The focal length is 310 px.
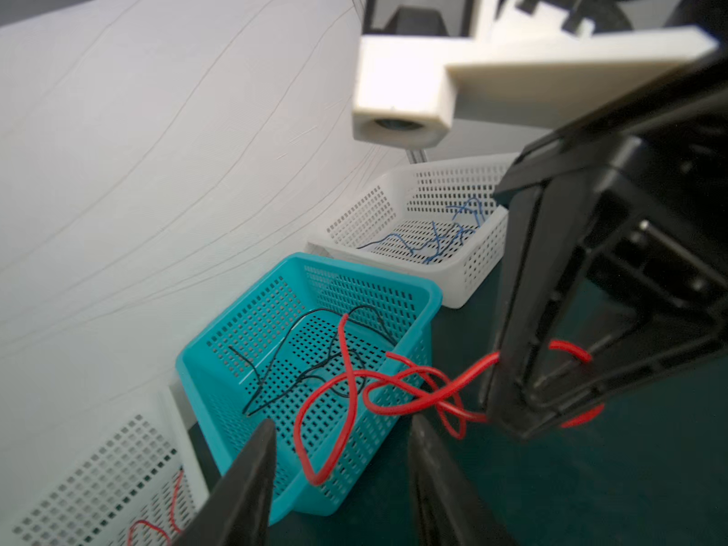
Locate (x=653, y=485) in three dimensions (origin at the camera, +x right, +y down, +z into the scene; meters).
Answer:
(0.208, 0.143, 0.244)

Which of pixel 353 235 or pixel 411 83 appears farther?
pixel 353 235

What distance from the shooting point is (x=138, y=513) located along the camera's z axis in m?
0.399

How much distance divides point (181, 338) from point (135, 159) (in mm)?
264

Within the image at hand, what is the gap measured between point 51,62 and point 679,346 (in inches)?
23.28

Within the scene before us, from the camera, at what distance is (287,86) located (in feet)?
1.790

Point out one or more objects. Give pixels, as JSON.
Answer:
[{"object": "red cable", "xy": [349, 376]}]

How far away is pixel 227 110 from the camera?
18.94 inches

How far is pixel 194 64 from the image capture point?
1.440 feet

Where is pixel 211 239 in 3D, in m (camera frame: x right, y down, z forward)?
(-0.257, -0.054, 0.494)

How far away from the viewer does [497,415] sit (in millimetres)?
109

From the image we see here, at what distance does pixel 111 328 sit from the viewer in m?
0.419

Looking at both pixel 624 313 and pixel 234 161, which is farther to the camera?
pixel 234 161

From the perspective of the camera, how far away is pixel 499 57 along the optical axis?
0.082m

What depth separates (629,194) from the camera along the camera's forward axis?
0.273ft

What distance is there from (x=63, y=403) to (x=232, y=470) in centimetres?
51.7

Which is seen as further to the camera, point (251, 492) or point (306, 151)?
point (306, 151)

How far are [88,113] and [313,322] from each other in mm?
433
